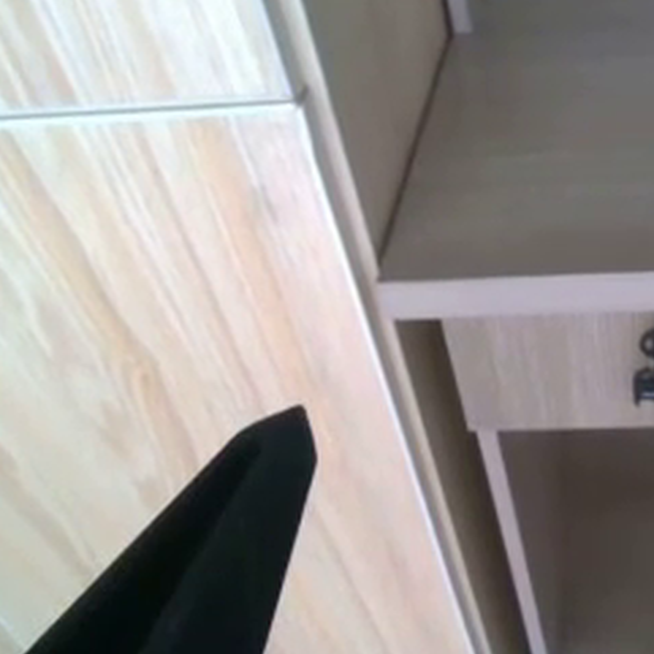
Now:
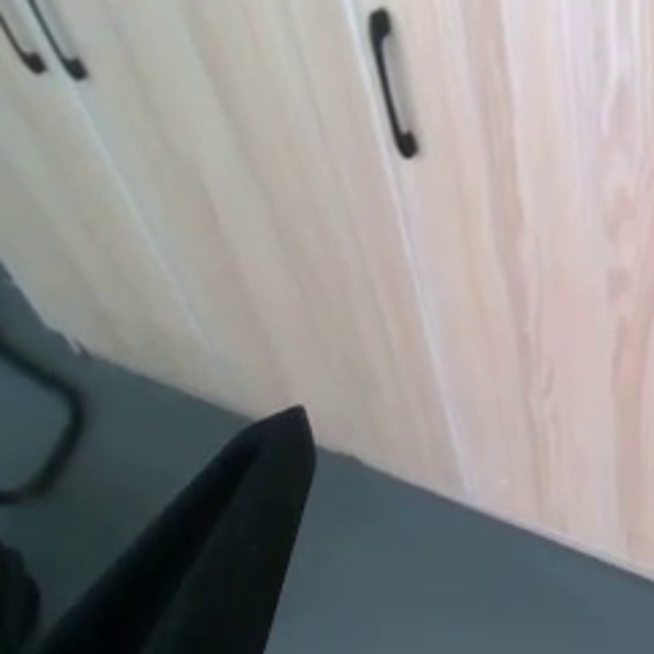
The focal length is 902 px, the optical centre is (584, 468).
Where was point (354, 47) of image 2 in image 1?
out of view
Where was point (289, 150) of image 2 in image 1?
out of view
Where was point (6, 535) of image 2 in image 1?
out of view
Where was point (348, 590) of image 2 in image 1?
out of view
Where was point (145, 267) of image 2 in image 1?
out of view
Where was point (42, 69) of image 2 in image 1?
out of view
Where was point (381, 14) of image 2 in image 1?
out of view
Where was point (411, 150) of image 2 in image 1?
out of view
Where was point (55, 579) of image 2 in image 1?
out of view
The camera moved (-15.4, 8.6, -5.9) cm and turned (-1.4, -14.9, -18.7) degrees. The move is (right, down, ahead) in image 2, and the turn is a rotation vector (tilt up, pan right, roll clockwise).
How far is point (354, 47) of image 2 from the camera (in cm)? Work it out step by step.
Same point in image 1: out of view, so can't triangulate
Depth ~ 71.7 cm
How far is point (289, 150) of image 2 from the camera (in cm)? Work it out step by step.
Same point in image 1: out of view, so can't triangulate
Depth ~ 83.3 cm
